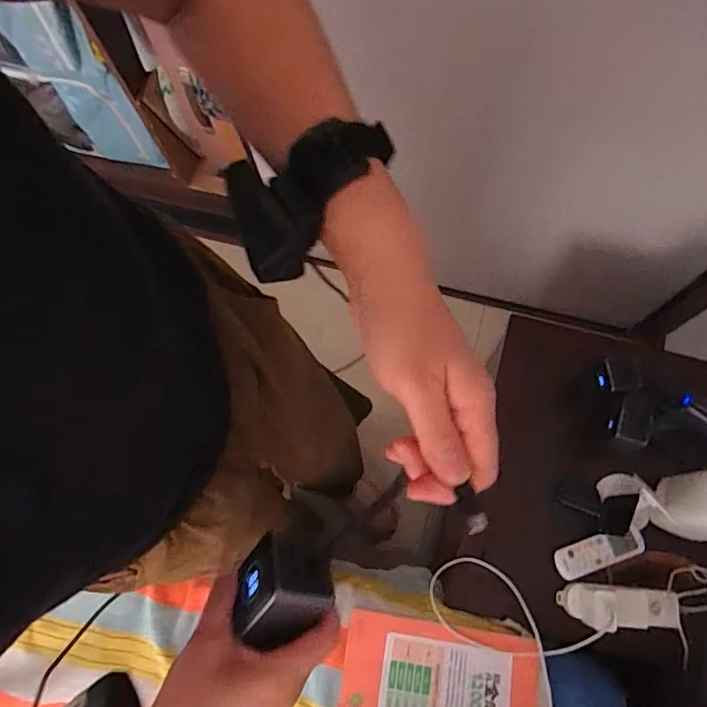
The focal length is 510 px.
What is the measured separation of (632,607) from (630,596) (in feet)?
0.056

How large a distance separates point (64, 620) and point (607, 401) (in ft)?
3.131

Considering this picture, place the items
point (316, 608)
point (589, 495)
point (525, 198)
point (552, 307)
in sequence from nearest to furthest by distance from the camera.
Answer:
point (316, 608)
point (589, 495)
point (525, 198)
point (552, 307)

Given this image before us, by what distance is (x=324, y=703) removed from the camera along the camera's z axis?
736 mm

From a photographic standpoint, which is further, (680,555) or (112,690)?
(680,555)

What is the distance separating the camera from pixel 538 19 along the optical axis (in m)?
0.691

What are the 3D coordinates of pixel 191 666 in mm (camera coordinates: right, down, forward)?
(-104, 203, 321)

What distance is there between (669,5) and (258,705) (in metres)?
0.824

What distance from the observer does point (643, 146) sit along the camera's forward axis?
0.836 m

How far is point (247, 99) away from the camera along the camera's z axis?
329mm

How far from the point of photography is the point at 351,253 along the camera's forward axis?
0.289 meters

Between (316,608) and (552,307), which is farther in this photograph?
(552,307)

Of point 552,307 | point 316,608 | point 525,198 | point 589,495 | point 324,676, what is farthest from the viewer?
point 552,307

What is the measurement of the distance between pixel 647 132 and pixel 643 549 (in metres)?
0.655

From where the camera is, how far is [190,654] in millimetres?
326

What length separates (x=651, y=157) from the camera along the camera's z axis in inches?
33.42

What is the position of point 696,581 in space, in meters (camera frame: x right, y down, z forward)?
(0.544, 0.363, 0.769)

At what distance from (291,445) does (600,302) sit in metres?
0.918

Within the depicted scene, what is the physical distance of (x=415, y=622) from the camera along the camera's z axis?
754 millimetres

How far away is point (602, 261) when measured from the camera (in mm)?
1116

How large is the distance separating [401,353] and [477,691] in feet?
2.240

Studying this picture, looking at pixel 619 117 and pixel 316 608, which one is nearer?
pixel 316 608

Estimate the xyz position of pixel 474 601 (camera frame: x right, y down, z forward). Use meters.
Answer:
(0.195, 0.402, 0.793)
